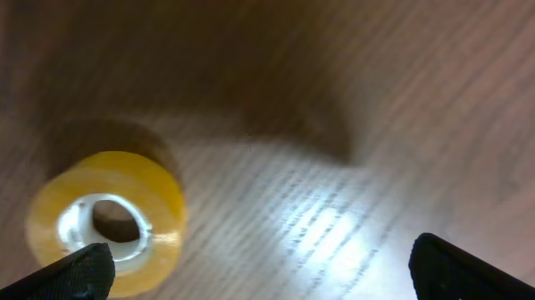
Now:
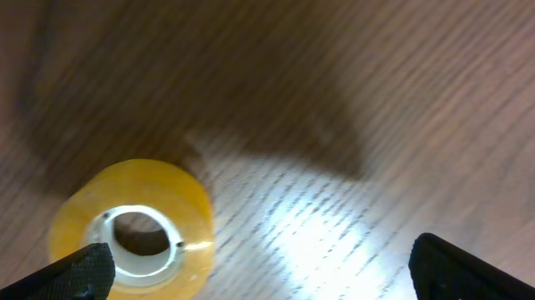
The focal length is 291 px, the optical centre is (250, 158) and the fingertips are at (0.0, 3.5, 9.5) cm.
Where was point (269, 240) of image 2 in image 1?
[241, 226]
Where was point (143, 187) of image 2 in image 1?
[117, 178]
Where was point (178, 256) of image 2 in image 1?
[149, 242]
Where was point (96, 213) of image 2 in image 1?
[72, 201]
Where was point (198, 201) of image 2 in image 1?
[167, 193]
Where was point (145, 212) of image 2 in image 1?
[117, 201]
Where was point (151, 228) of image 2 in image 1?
[126, 216]
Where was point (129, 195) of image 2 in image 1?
[104, 186]
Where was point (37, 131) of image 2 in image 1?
[17, 126]
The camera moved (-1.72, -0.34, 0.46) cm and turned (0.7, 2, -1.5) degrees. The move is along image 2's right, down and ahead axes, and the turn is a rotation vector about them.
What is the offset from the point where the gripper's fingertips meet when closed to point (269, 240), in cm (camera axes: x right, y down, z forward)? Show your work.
Same point in image 1: (241, 226)
Lens distortion: small
Without the rotation = (241, 226) rotated by (-0.7, -2, 1.5) degrees = (229, 229)
Shift in x = 229 - 269 = -40 px
Pixels from centre = 229 - 250 = -21 px
Depth = (focal length * move right - pixels from centre * move ahead) / shift = (291 * (-1.72) - (-21) * 0.46) / (-40) = (-500.52 - (-9.66)) / (-40) = -490.86 / (-40) = 12.3 cm
Right of the camera = (x - centre x) * depth / focal length = (269 - 250) * 12.3 / 291 = 0.8 cm
Down from the camera = (y - centre y) * depth / focal length = (240 - 158) * 12.3 / 291 = 3.5 cm
From the fingertips = (right, down, depth) - fingertips = (0.8, 3.5, 12.3) - (0.0, 3.5, 9.5) = (0.8, 0.0, 2.8) cm
Between the fingers? no
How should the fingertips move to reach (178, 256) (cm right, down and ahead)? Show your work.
Same point in image 1: (149, 242)
Lens distortion: small
Without the rotation = (149, 242) rotated by (-0.7, -2, 1.5) degrees = (135, 244)
Shift in x = 135 - 178 = -43 px
Pixels from centre = 135 - 250 = -115 px
Depth = (focal length * move right - pixels from centre * move ahead) / shift = (291 * (-1.72) - (-115) * 0.46) / (-43) = (-500.52 - (-52.9)) / (-43) = -447.62 / (-43) = 10.4 cm
Right of the camera = (x - centre x) * depth / focal length = (178 - 250) * 10.4 / 291 = -2.6 cm
Down from the camera = (y - centre y) * depth / focal length = (256 - 158) * 10.4 / 291 = 3.5 cm
From the fingertips = (right, down, depth) - fingertips = (-2.6, 3.5, 10.4) - (0.0, 3.5, 9.5) = (-2.6, 0.0, 0.9) cm
Between the fingers? maybe
